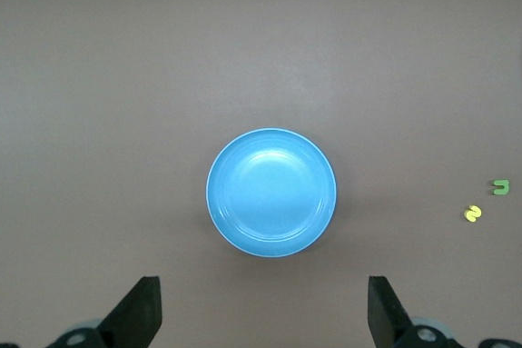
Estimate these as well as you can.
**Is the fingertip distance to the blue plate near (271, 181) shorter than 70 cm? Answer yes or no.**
yes

